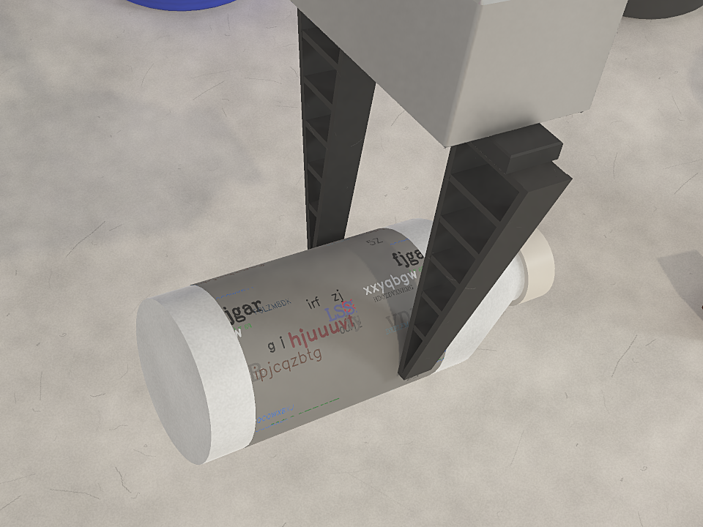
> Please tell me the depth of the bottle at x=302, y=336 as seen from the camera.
approx. 32.3 centimeters
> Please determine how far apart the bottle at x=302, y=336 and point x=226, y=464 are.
approx. 18.3 centimeters
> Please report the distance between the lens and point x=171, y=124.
approx. 62.6 centimeters
